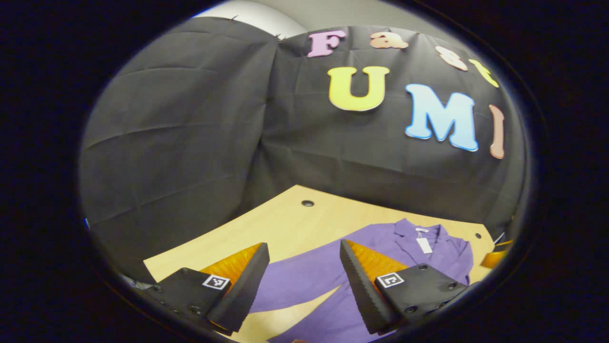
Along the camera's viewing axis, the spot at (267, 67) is 36.9 inches out.
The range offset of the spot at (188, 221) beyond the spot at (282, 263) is 15.4 inches.
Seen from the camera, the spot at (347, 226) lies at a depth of 19.4 inches.
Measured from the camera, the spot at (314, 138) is 33.8 inches away.
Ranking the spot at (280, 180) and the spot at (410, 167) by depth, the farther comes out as the spot at (280, 180).
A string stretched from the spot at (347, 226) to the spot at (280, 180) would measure 26.7 inches.
